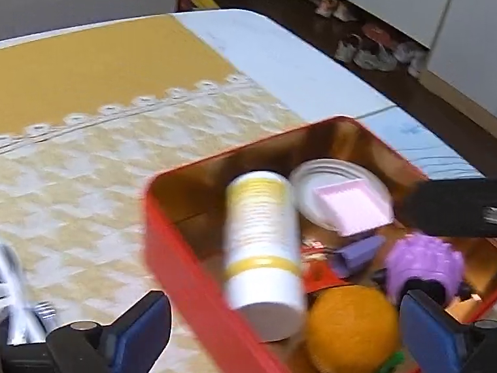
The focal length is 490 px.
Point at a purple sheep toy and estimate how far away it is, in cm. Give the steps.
Pixel: (420, 261)
Edge pixels: (386, 270), (464, 269)
Apparent span = √((464 − 386)² + (270 − 269)²) = 78 px
Physical span ≈ 5.0 cm
Distance from the camera = focal length × physical span ÷ apparent span = 490 × 5.0 ÷ 78 = 31.4 cm
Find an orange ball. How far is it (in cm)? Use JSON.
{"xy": [351, 323], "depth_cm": 24.6}
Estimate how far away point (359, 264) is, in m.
0.318
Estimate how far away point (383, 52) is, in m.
2.206
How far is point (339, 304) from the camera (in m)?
0.255
